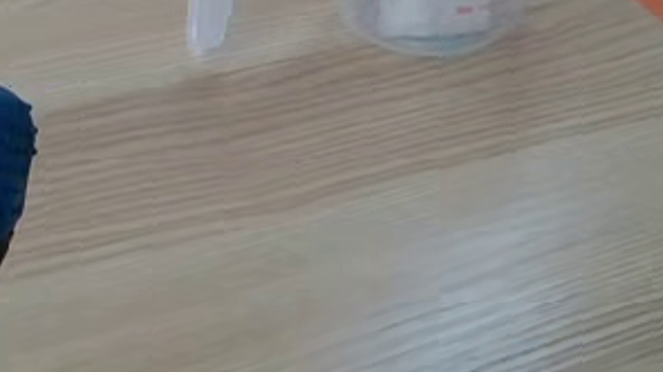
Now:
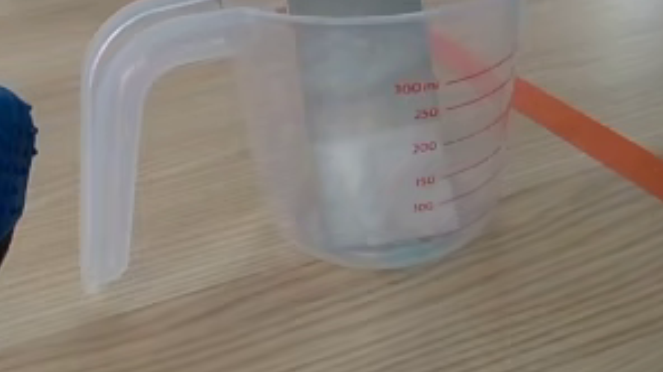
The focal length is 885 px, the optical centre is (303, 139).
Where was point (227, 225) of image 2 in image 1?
[301, 11]
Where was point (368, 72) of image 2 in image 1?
out of view
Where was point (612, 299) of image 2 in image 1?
[604, 95]
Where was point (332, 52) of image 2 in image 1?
out of view
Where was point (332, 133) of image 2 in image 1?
out of view
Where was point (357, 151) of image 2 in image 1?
out of view
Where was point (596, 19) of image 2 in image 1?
out of view
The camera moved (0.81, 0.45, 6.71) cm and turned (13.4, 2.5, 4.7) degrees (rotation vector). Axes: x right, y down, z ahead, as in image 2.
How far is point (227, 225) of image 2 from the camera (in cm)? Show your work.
Same point in image 1: (301, 11)
Lens distortion: small
Without the rotation = (301, 11) rotated by (-13.4, -2.5, -4.7) degrees = (260, 221)
Parallax in x = 260 − 227 = 33 px
Pixels from centre = 260 − 303 = -43 px
Depth = (focal length × move right − pixels from centre × move ahead) / parallax = (885 × 0.81 − (-43) × 6.71) / 33 = (716.85 − (-288.53)) / 33 = 1005.38 / 33 = 30.5 cm
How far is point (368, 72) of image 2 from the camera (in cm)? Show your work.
Same point in image 1: out of view, so can't triangulate
Depth ≈ 22.2 cm
